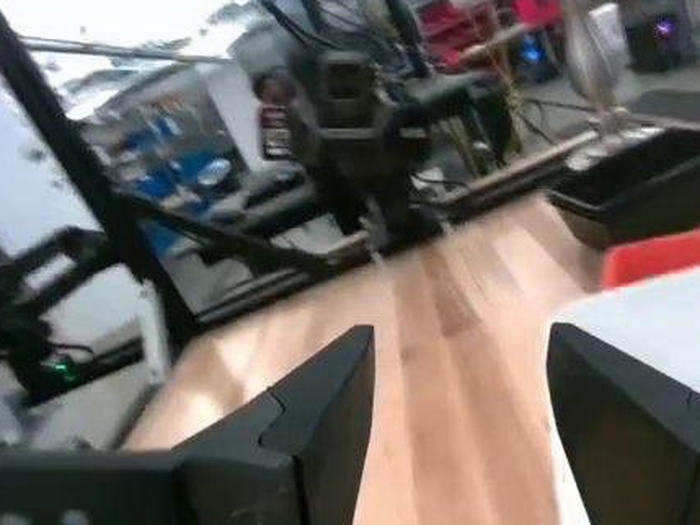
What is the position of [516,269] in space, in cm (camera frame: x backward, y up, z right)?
(-52.6, -0.7, 17.1)

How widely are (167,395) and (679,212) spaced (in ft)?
1.914

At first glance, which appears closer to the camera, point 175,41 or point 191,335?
point 191,335

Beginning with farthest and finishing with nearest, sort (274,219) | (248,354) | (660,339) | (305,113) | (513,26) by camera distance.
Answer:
1. (513,26)
2. (274,219)
3. (248,354)
4. (305,113)
5. (660,339)

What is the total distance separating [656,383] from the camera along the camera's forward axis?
7.1 centimetres

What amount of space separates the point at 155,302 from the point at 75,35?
145.99 inches

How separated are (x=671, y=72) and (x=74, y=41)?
14.153 feet

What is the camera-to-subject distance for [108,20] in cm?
374.3

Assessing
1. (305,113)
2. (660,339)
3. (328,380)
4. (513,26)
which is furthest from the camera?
(513,26)

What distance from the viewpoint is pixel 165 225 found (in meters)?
0.756

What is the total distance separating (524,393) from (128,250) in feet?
1.906

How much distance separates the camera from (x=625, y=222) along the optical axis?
441 millimetres

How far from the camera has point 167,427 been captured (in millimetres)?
573

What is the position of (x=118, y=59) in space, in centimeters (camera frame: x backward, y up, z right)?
(-381.8, 141.1, -159.1)

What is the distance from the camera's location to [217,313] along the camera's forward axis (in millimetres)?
803

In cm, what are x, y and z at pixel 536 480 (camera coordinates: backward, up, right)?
(-29.7, -12.7, 10.9)

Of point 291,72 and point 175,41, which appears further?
point 175,41

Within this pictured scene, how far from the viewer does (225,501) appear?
0.139 feet

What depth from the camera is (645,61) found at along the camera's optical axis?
384.2 centimetres

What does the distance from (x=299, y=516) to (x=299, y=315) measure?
62.2cm

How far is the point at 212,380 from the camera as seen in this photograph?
2.047 ft

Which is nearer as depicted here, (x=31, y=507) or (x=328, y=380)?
(x=31, y=507)
